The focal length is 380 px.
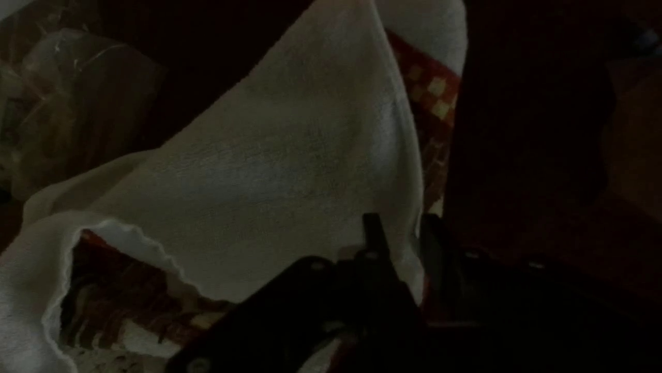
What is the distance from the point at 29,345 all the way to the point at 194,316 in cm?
8.6

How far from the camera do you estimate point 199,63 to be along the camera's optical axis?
0.225 metres

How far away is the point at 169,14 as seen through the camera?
22.5cm

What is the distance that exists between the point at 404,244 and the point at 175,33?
7.11 inches

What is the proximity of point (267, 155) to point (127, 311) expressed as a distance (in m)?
0.112

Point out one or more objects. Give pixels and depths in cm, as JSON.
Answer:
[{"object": "cloth", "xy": [269, 176], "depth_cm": 20.0}]

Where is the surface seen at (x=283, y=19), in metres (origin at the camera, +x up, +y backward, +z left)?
(0.090, -0.201, 0.026)

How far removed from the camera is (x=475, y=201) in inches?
7.44

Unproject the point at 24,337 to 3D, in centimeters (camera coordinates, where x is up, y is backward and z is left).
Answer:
(-7.6, -19.5, 15.8)

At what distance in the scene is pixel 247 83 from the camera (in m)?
0.196

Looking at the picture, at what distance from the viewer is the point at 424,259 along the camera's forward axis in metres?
0.163

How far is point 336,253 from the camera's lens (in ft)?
0.656

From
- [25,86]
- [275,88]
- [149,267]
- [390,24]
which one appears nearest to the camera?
[390,24]

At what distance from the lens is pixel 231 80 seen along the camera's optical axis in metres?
0.220

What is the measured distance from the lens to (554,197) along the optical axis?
17.6 cm

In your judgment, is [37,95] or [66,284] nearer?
[66,284]

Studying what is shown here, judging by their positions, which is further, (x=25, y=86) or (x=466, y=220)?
(x=25, y=86)

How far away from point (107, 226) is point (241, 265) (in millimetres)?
72
